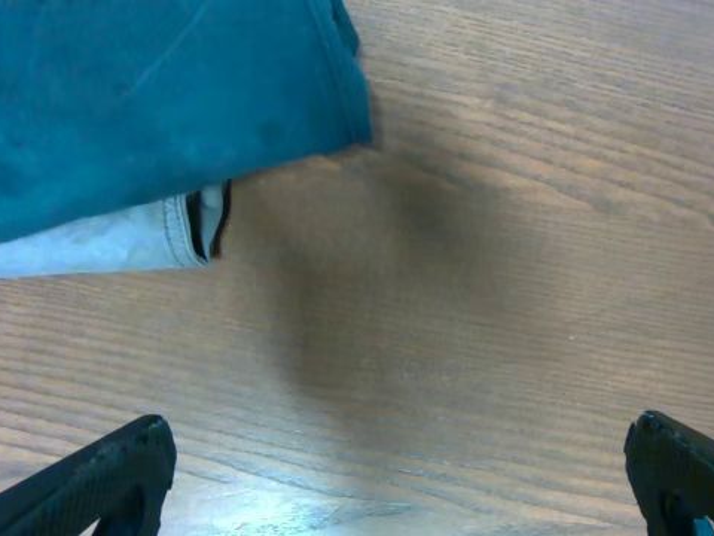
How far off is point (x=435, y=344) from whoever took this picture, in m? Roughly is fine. 0.27 meters from the camera.
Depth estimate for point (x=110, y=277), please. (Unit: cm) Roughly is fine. Close to 27 centimeters.
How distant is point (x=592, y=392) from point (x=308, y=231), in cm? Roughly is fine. Somewhere around 19 centimeters.
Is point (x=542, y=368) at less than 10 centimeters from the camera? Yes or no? No.
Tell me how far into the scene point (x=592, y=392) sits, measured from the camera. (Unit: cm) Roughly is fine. Roughly 26 centimeters from the viewpoint.
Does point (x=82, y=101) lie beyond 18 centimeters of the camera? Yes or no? Yes.
